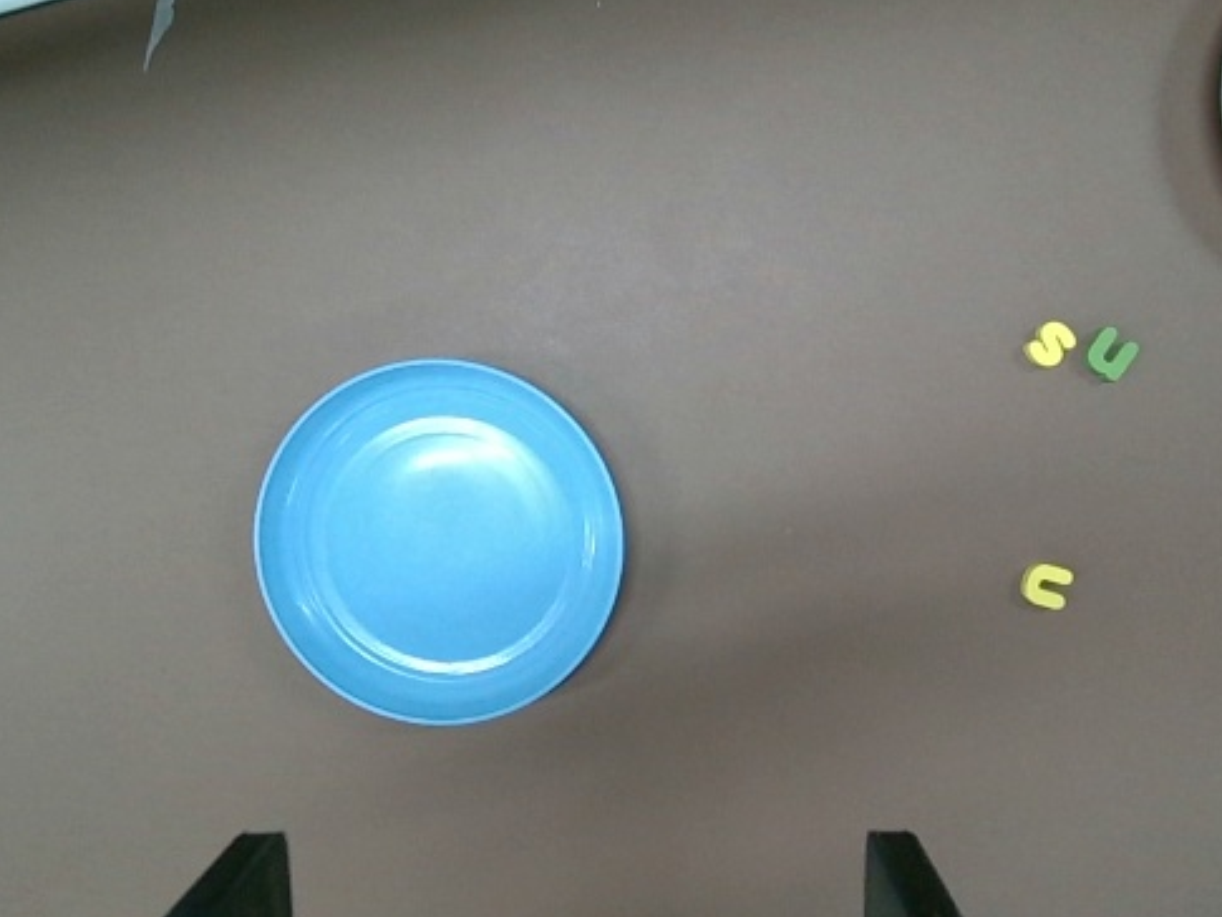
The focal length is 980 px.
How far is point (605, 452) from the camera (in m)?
0.542
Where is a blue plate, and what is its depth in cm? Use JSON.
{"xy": [437, 517], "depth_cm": 53.9}
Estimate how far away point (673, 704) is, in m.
0.553
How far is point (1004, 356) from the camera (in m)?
0.537
